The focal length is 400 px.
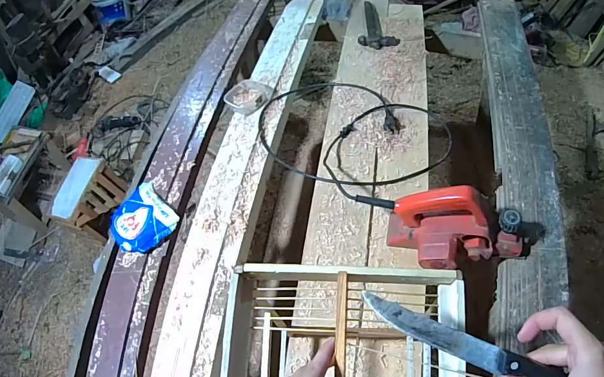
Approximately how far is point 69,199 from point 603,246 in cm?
209.5

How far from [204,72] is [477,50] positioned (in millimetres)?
885

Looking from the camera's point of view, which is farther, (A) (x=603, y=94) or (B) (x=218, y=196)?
(A) (x=603, y=94)

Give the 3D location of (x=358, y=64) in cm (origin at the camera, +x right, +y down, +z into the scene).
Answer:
(14.6, -34.7, 105.3)

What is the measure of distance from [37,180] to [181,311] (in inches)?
72.48

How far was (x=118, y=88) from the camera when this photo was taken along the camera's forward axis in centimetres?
227.2

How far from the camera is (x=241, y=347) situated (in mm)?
346

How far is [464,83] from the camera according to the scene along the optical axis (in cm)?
168.2

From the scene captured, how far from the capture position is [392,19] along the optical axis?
1.185m

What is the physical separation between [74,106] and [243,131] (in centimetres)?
180.6

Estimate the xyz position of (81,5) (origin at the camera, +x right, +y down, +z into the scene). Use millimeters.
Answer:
(-1875, -1612, 2721)

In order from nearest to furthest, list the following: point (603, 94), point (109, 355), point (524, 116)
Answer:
point (109, 355)
point (524, 116)
point (603, 94)

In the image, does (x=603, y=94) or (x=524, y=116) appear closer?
(x=524, y=116)

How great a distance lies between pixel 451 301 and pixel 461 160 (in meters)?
1.080

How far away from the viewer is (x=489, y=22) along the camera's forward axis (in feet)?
3.689

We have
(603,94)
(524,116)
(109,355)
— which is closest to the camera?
(109,355)

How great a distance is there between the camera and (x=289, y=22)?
1241mm

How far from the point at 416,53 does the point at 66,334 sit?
65.61 inches

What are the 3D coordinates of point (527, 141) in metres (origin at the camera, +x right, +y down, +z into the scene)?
(0.518, -0.128, 0.819)

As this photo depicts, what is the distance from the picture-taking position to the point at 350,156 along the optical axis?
86.9 centimetres

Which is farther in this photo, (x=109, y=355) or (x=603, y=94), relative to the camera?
(x=603, y=94)

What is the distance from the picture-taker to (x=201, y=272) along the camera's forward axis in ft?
2.517

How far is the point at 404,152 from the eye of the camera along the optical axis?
0.870m
